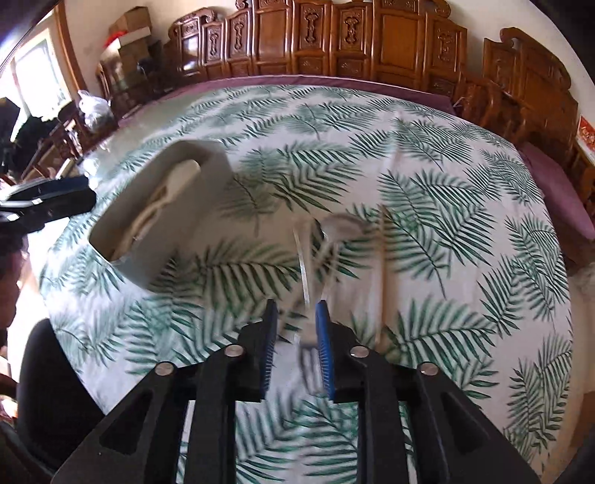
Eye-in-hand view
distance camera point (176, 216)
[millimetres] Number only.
226
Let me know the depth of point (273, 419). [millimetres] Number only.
145
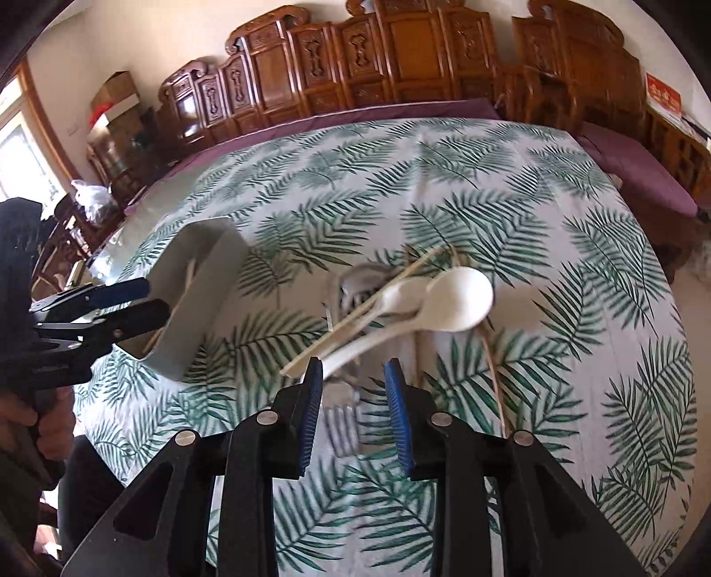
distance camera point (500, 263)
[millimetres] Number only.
243
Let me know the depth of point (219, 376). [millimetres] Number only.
243
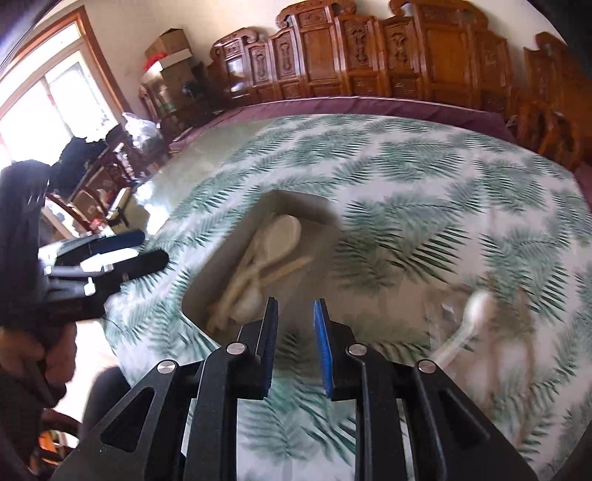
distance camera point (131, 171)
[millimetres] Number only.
1252
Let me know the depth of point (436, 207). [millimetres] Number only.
287
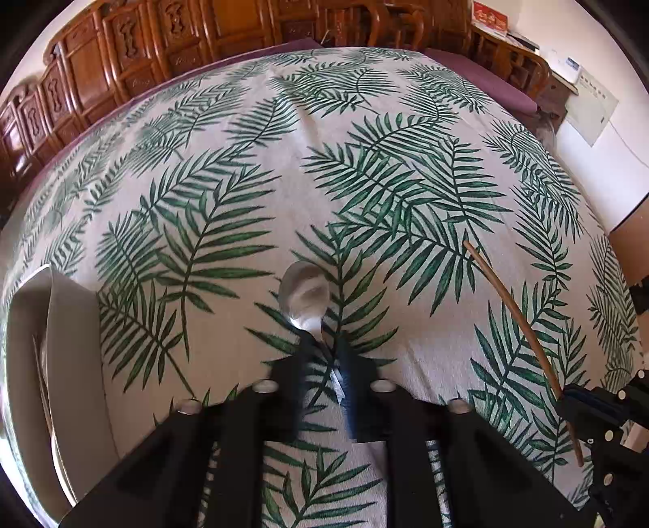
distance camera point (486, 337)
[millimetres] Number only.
127
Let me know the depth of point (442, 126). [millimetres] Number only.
214
